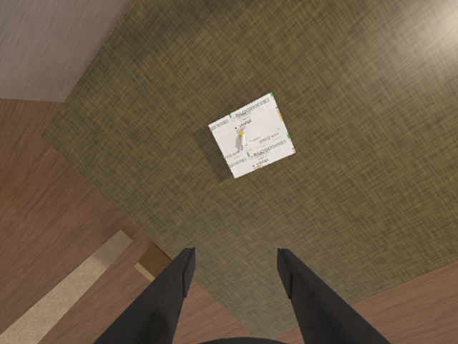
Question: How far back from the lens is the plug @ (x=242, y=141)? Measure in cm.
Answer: 38.8 cm

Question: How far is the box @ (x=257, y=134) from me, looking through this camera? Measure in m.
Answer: 0.389 m

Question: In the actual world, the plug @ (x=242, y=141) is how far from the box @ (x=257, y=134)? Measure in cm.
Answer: 3.6 cm

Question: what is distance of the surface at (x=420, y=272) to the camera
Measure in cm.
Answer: 47.8 cm

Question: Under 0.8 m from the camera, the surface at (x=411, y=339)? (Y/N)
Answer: N

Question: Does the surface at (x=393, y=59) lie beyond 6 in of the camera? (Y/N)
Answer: Y

